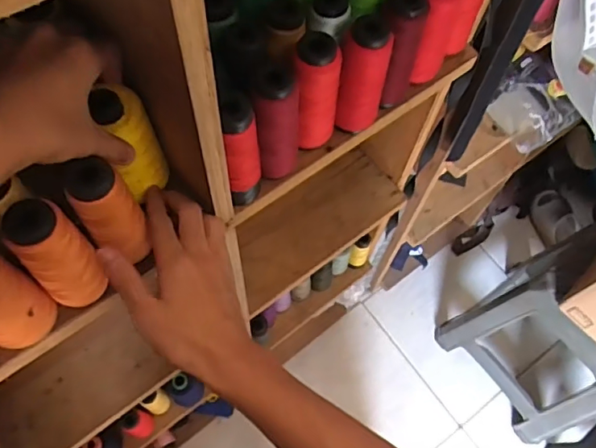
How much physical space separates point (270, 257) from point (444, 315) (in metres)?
0.805

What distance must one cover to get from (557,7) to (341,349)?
1.019 m

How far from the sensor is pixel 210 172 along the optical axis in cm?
37.2

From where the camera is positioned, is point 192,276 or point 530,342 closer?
point 192,276

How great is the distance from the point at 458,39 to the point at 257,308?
45.1 centimetres

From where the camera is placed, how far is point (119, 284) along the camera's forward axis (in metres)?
0.363

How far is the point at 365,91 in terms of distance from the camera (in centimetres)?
45.2

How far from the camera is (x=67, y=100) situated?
0.293 metres

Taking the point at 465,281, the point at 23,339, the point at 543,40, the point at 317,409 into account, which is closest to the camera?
the point at 317,409

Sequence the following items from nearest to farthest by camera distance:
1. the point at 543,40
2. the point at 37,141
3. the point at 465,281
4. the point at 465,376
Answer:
1. the point at 37,141
2. the point at 543,40
3. the point at 465,376
4. the point at 465,281

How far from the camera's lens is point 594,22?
1.879 ft

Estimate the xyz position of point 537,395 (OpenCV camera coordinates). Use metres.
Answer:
(0.634, 0.453, 1.382)

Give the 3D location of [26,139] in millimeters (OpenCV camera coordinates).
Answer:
(-141, -44, 272)

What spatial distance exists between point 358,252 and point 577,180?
873mm

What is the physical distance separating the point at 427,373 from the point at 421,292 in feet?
0.705

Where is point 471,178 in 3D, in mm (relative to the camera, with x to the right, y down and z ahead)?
(405, -106, 1221)

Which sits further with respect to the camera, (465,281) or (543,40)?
(465,281)

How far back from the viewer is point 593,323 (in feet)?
2.974

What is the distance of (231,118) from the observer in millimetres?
359

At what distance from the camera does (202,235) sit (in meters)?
0.405

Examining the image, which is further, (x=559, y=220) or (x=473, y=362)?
(x=559, y=220)

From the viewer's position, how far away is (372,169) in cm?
84.6

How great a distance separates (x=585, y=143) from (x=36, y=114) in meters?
1.347
